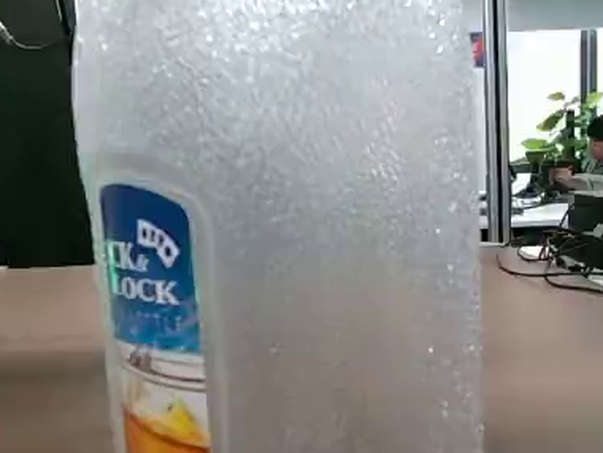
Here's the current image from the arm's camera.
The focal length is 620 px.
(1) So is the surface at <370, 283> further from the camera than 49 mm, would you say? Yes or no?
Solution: yes
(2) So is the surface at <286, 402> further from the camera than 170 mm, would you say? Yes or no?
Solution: no
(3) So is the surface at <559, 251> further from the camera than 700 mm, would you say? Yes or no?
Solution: yes
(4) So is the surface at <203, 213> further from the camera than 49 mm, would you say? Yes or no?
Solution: yes
